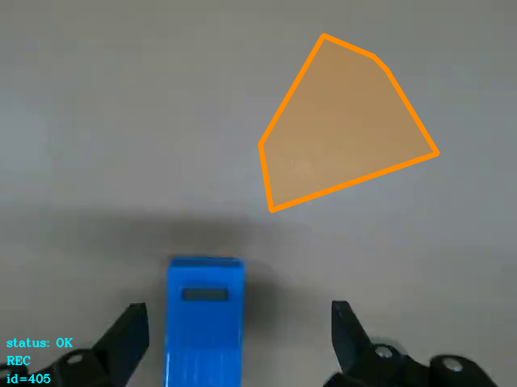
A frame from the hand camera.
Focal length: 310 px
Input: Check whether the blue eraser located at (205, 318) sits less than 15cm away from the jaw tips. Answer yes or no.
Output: Yes
